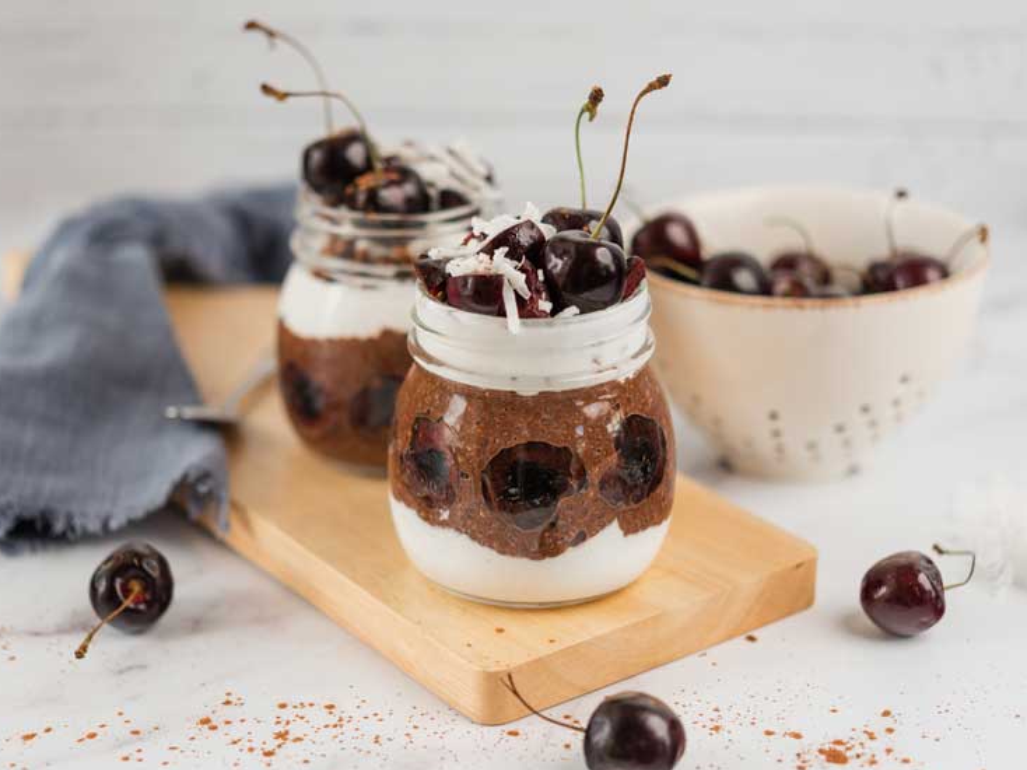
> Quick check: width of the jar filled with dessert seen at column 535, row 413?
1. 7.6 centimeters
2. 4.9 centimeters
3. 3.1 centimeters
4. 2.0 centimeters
1.
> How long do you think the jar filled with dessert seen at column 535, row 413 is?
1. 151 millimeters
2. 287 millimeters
1.
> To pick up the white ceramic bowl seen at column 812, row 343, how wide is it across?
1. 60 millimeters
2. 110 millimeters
2.
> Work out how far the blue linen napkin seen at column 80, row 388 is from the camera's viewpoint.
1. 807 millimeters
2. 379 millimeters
1.
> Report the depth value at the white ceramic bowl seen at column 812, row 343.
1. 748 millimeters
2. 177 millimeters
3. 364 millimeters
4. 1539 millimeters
1.
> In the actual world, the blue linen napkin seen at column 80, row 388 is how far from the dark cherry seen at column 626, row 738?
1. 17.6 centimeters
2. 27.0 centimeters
2.
